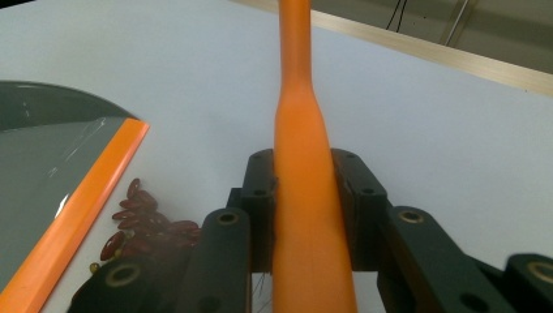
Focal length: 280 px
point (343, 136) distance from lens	0.216m
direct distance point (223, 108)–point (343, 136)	0.100m
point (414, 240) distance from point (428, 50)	0.379m
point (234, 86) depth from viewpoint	0.260m
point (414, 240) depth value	0.061m
